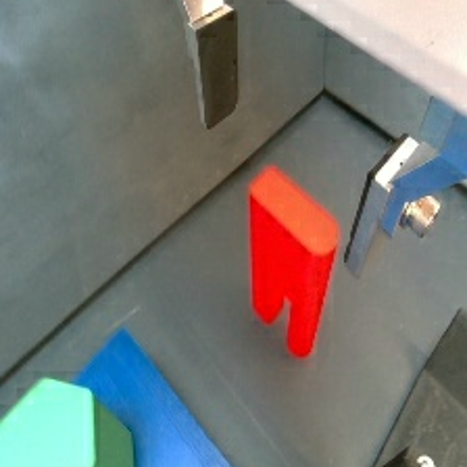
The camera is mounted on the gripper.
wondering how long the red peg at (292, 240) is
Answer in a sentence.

The longest visible dimension of the red peg at (292, 240) is 10.1 cm.

